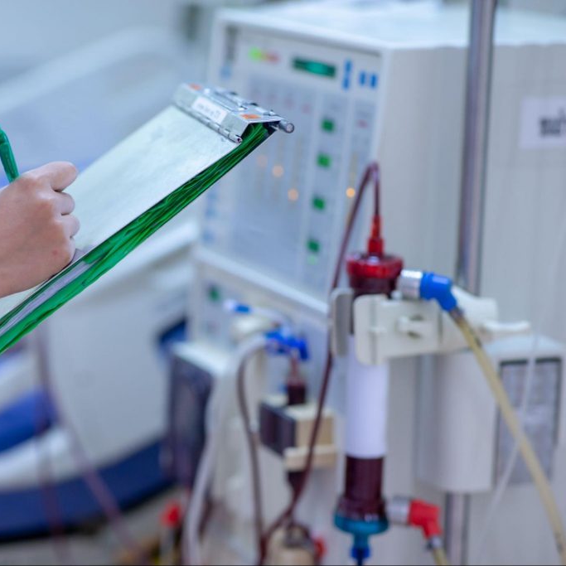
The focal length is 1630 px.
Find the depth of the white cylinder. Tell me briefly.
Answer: Somewhere near 155 centimetres.
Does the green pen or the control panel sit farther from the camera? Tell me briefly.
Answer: The control panel is the more distant one.
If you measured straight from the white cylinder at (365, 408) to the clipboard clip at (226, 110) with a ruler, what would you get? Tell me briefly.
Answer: Straight line: 35 centimetres.
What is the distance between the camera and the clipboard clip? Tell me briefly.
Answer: I'd say 137 centimetres.
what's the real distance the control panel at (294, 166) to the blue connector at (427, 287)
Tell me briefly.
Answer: It's about 33 centimetres.
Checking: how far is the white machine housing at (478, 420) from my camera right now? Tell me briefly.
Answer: It's about 159 centimetres away.
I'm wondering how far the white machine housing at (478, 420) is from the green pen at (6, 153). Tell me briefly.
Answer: I'd say 56 centimetres.
